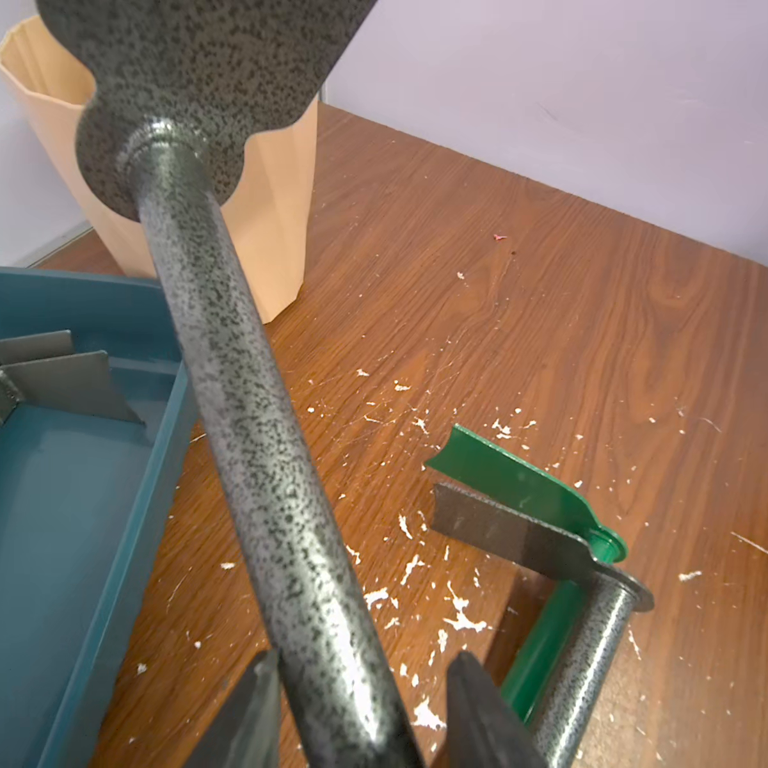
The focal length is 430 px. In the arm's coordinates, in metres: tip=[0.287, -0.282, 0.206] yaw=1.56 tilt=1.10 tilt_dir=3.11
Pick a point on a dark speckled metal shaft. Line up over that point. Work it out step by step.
Dark speckled metal shaft: at (347, 705)
Spot straight below the gripper: (359, 662)
Offset right in the picture ≈ -0.003 m
Offset up in the picture ≈ -0.009 m
Picture right, in the arm's axes = (cos(yaw), sin(yaw)) = (cos(1.56), sin(1.56)) = (0.011, 1.000)
Picture up, in the arm's axes = (-sin(yaw), cos(yaw)) = (-1.000, 0.011)
Move = offset right · picture right + offset up · picture up = -0.003 · (0.011, 1.000) + (-0.009) · (-1.000, 0.011) = (0.009, -0.003) m
Target = tip + move = (0.287, -0.282) + (0.009, -0.003) = (0.296, -0.285) m
Length of the move = √(0.009² + (-0.003)²) = 0.009 m
Lined up before moving (within 0.02 m)? 0.009 < 0.02, so yes
